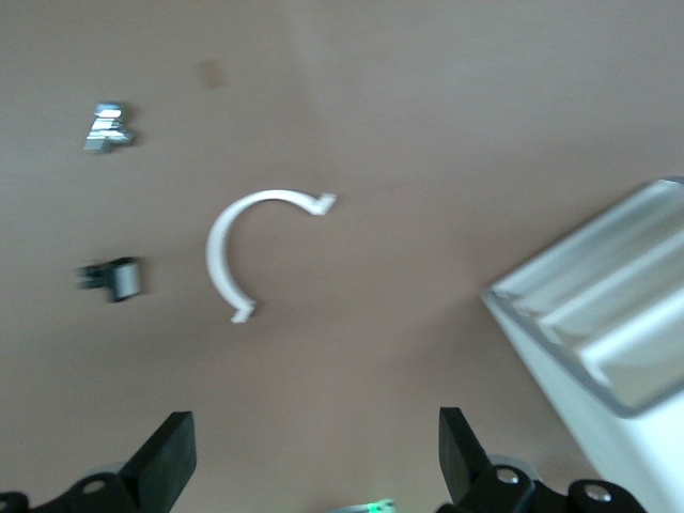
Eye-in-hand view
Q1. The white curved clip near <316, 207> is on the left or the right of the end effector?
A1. left

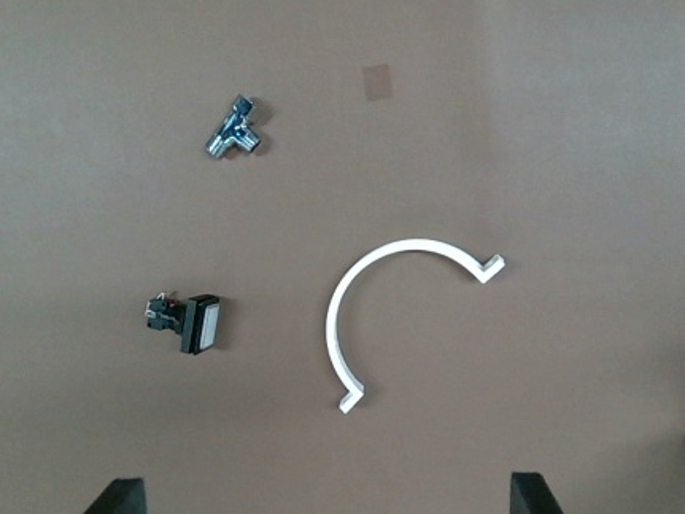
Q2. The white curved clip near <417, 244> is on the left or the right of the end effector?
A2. right

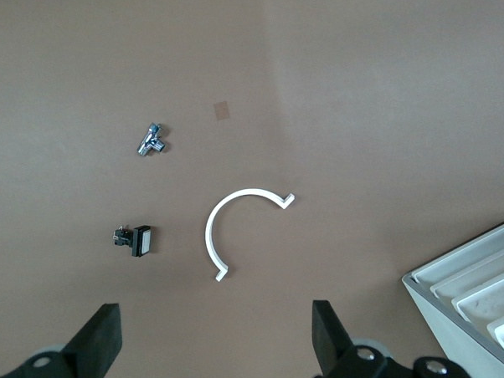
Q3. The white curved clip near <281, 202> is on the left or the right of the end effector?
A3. right

